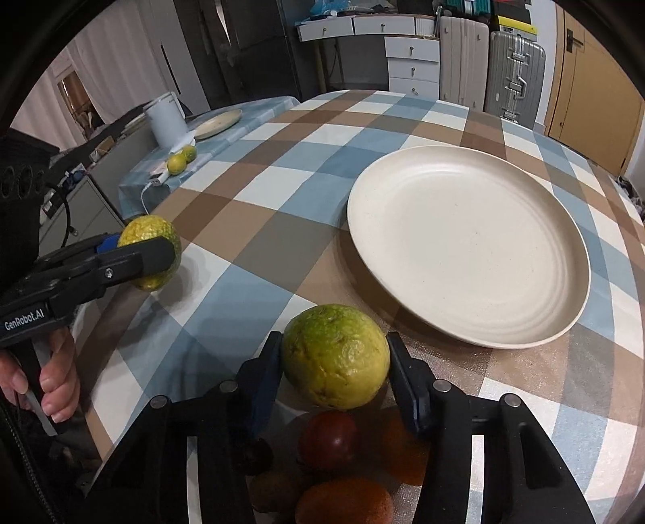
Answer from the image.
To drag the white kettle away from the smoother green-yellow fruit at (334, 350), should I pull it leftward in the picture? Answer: yes
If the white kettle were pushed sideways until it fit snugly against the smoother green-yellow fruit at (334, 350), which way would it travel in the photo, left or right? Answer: right
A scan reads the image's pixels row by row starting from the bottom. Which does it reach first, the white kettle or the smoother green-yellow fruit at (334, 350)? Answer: the smoother green-yellow fruit
